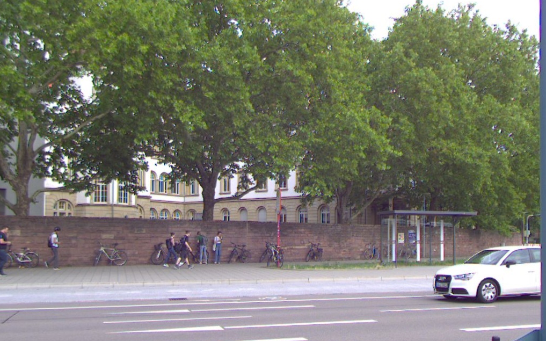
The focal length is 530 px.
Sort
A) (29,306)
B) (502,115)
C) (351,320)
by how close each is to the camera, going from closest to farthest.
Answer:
1. (351,320)
2. (29,306)
3. (502,115)

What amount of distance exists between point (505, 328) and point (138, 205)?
184 ft

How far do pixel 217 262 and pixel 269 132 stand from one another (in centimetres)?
634

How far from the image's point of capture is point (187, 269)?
68.5ft

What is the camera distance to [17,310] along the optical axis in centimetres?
1136

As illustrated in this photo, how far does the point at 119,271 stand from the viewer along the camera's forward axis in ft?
64.1

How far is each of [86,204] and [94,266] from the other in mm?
33180

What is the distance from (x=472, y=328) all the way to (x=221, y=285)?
33.0 ft

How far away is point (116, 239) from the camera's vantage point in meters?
24.9

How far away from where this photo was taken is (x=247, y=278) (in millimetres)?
18800

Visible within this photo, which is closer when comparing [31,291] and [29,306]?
[29,306]

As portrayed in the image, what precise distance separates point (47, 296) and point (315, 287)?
8.08 m

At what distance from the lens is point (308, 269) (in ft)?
68.5

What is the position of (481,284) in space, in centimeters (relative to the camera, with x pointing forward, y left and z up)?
(1327, -529, -278)

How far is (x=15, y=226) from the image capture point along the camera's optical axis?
74.3 ft

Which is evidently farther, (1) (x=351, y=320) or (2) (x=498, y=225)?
(2) (x=498, y=225)

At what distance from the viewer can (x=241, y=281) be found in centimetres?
1823

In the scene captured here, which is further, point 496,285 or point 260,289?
point 260,289

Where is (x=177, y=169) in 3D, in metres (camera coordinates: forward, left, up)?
(34.36, 6.18, 0.06)

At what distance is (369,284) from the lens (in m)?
17.6

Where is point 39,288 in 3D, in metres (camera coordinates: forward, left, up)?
(15.78, 7.15, -3.45)

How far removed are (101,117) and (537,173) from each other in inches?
948

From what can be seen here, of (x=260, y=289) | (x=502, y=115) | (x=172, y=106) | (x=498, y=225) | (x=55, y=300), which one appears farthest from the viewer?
(x=498, y=225)
